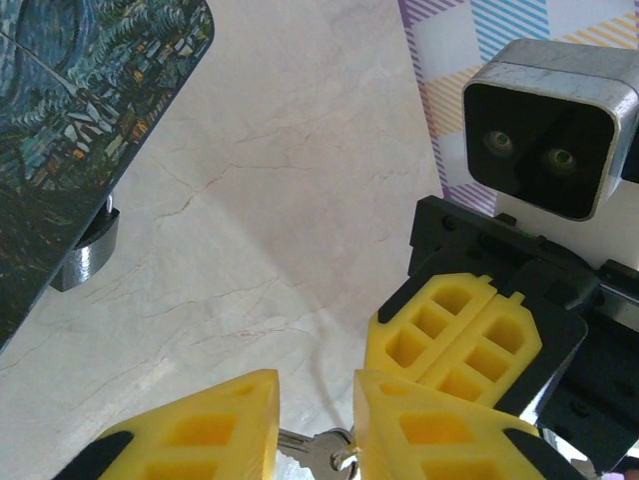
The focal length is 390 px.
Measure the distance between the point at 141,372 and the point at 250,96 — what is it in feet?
0.642

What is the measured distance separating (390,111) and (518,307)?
400 mm

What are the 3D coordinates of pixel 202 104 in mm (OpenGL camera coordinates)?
(-71, 87, -247)

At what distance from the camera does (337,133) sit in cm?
37.5

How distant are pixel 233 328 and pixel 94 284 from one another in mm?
92

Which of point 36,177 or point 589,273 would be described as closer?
point 36,177

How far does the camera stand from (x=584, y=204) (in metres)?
0.111

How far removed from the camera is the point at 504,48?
0.111 m

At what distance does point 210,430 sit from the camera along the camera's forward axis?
2.81 inches

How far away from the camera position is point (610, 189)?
109mm

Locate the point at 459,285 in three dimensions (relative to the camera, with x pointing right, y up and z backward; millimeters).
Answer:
(49, -15, -131)

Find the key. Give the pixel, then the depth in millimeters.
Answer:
(318,452), 124 millimeters

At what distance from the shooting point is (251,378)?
0.083m

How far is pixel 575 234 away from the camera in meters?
0.137

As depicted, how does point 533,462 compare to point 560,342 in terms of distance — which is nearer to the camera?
point 533,462

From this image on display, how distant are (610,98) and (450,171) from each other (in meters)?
0.601

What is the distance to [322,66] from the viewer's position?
364 mm

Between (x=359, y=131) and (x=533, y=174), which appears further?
(x=359, y=131)
